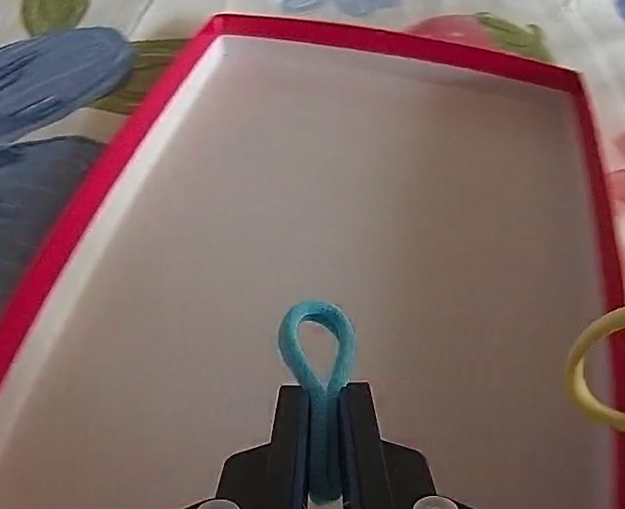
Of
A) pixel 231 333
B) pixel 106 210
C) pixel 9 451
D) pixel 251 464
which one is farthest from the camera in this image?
pixel 106 210

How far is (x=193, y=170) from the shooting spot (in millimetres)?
267

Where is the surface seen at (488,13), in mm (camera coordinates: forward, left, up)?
(354, -118, 163)

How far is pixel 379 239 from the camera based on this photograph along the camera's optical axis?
245 millimetres

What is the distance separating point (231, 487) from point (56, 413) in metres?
0.125

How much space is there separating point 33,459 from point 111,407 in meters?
0.035

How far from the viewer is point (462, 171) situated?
272 millimetres

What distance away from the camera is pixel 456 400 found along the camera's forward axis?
0.651 ft

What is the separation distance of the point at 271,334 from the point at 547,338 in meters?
0.108

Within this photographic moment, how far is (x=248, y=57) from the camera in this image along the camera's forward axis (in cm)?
32.4

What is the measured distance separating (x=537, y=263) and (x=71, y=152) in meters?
0.219

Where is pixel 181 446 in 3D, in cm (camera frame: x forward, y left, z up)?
(18.5, 4.4, -6.5)

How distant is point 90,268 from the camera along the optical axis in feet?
0.747

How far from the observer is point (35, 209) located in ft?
0.775

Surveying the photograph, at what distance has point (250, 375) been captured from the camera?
204 mm

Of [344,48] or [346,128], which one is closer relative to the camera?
[346,128]

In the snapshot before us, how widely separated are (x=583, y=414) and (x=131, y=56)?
291mm

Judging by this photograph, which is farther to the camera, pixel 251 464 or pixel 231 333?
pixel 231 333

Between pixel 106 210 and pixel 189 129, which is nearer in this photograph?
pixel 106 210

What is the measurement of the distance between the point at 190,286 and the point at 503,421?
130mm

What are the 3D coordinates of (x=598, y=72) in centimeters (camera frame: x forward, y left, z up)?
(32.6, -18.3, 11.7)

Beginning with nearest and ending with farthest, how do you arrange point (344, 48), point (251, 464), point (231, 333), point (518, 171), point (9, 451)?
point (251, 464) → point (9, 451) → point (231, 333) → point (518, 171) → point (344, 48)

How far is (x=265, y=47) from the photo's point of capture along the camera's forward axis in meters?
0.324
